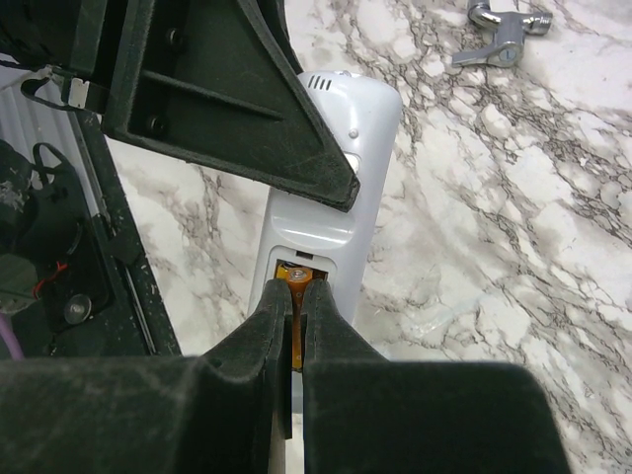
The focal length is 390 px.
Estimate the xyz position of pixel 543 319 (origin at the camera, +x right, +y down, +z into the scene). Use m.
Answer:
(0.177, 0.063, 0.302)

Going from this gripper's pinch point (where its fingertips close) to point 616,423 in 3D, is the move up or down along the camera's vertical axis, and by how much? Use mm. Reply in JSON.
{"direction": "down", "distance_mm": 110}

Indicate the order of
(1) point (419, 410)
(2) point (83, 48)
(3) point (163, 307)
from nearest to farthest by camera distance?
(1) point (419, 410) < (2) point (83, 48) < (3) point (163, 307)

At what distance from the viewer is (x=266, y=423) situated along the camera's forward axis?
0.060 m

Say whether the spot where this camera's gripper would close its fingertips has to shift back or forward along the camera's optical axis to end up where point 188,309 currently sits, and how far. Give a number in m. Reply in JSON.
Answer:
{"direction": "forward", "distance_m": 0.218}

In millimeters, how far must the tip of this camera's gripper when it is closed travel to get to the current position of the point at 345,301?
17

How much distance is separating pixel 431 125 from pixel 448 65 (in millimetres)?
77

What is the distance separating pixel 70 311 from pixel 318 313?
14.98 inches

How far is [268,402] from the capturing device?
61mm

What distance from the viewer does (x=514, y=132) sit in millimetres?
362

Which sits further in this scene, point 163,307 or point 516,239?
point 163,307

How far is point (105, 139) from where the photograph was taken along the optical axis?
1.547ft

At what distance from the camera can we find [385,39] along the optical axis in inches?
17.07

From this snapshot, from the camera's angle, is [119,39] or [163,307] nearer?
[119,39]

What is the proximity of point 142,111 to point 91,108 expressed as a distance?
0.051 ft

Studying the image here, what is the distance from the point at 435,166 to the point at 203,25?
0.277 meters

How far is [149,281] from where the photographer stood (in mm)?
392

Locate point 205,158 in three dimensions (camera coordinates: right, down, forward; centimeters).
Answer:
(-3.9, -2.8, 13.4)

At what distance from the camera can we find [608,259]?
30.8 centimetres

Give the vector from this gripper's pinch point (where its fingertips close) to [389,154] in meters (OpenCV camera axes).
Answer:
(0.033, -0.052, 0.000)

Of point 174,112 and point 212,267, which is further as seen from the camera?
point 212,267

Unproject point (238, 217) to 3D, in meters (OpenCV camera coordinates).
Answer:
(-0.081, -0.021, 0.391)

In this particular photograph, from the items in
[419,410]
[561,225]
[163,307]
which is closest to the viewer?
[419,410]

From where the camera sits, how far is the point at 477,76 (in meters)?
0.392

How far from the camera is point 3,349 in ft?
1.268

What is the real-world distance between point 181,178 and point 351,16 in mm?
275

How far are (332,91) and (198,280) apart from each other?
0.281 meters
